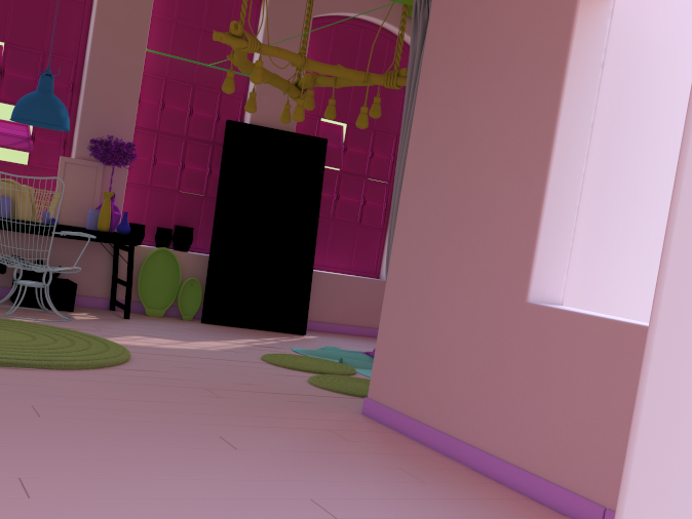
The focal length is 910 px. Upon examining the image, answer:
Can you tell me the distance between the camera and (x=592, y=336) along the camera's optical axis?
163 inches

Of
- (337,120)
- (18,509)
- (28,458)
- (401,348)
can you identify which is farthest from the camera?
(337,120)

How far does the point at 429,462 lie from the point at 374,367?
45.4 inches

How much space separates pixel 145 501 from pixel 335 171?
7718mm

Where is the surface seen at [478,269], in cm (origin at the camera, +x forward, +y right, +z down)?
(499, 73, 5)

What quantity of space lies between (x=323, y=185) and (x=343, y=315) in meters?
1.56

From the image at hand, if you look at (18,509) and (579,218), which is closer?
(18,509)

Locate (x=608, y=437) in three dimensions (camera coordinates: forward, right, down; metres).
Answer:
(3.97, 1.16, 0.79)

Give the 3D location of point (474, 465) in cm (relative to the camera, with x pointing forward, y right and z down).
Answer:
(475, 68, 109)

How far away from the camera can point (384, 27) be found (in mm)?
10936

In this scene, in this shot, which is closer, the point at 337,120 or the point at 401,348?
the point at 401,348

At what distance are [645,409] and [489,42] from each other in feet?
14.7

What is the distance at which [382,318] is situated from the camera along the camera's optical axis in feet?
19.1

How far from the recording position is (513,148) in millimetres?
4859

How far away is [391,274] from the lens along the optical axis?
580 centimetres

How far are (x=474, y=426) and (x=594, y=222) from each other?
127 centimetres

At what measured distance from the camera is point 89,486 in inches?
137

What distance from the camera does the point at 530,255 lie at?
182 inches

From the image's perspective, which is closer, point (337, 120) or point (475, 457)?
point (475, 457)

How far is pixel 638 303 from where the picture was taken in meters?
5.06

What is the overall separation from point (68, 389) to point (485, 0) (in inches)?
129

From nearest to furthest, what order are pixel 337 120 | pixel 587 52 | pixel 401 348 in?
pixel 587 52
pixel 401 348
pixel 337 120

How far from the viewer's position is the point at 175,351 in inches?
288
